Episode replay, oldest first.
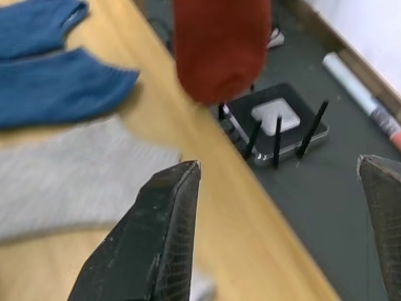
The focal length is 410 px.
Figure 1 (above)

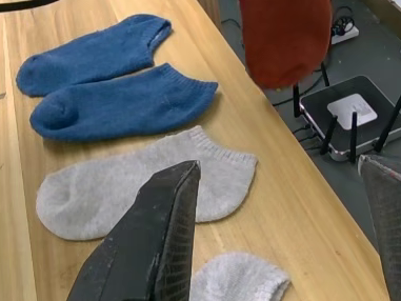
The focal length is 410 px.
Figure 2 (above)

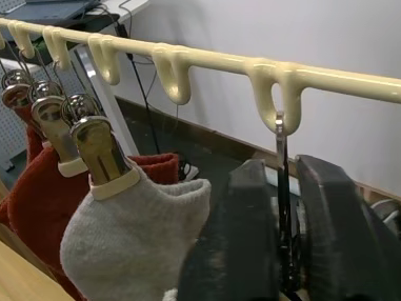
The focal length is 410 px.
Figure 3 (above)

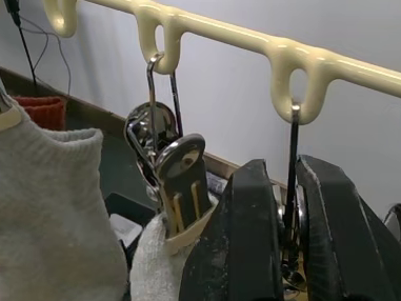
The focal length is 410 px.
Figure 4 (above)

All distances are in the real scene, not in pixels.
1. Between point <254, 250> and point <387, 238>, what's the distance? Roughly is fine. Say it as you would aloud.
two centimetres
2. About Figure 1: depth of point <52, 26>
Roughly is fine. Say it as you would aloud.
forty-one centimetres
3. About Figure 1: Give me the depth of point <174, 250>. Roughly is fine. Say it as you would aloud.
seven centimetres
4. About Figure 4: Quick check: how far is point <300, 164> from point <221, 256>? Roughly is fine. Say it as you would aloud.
three centimetres
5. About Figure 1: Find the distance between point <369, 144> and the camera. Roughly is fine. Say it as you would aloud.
one hundred seven centimetres
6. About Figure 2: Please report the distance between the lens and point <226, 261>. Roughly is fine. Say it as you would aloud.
twenty-eight centimetres
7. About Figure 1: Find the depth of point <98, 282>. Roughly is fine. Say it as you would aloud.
seven centimetres
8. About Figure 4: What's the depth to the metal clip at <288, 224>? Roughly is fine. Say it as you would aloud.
nine centimetres
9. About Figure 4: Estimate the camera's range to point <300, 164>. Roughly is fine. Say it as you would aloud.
nine centimetres
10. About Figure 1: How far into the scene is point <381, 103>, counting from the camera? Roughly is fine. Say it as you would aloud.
one hundred eleven centimetres
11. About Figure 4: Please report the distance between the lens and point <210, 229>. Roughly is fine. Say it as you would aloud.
eight centimetres
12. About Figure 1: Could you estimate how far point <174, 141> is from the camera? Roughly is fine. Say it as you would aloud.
thirty-two centimetres
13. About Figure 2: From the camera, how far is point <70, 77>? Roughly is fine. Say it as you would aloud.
forty-four centimetres
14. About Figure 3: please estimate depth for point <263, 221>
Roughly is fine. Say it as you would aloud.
seven centimetres
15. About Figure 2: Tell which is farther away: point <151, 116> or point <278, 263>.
point <151, 116>
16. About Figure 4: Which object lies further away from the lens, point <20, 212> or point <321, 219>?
point <20, 212>
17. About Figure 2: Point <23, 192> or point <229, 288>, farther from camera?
point <23, 192>
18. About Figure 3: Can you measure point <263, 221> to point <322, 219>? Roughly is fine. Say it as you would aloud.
one centimetre
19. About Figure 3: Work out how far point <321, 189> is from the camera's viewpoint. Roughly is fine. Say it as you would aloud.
eight centimetres
